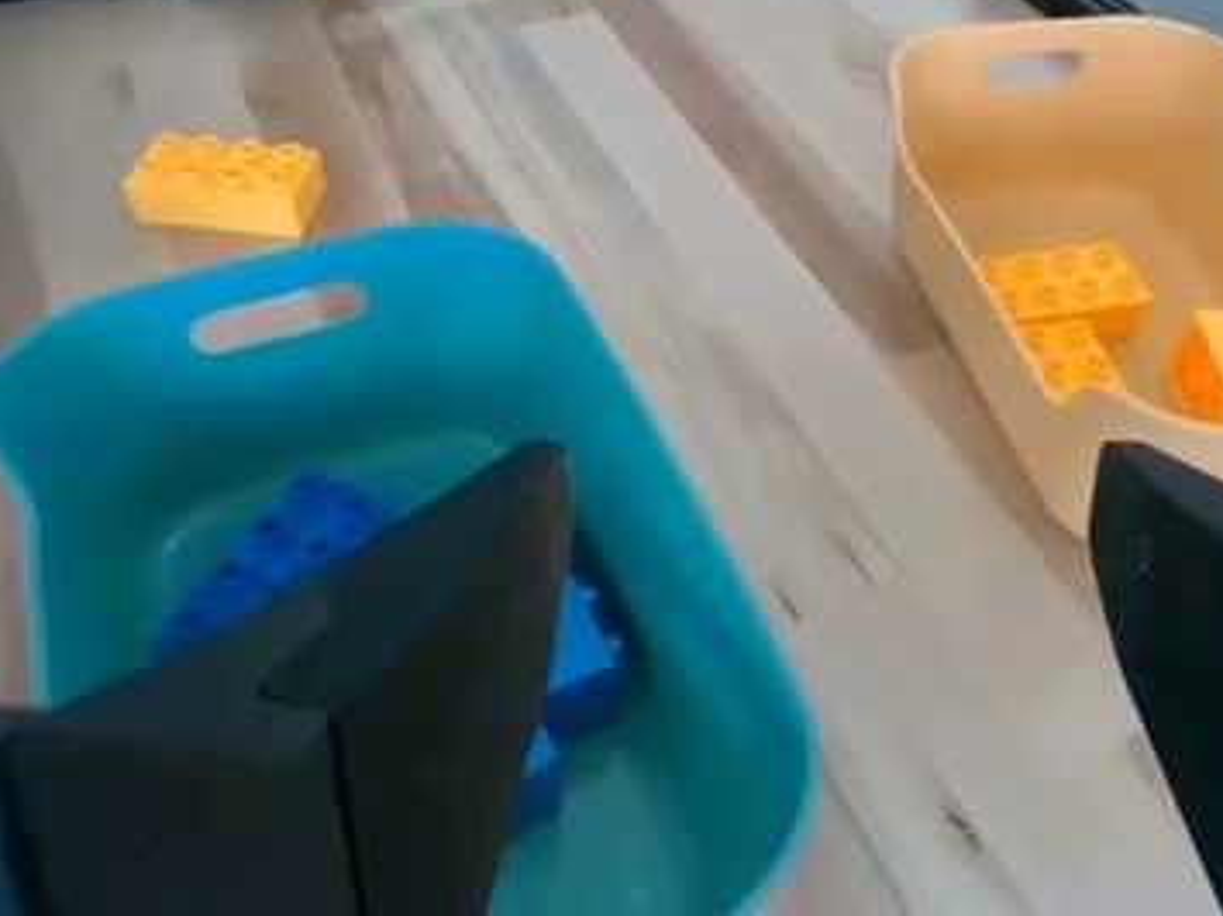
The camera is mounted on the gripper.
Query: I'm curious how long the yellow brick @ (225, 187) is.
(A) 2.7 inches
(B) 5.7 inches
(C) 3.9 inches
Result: (A)
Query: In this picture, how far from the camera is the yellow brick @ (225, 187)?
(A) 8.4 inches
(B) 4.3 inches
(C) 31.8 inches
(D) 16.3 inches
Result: (D)
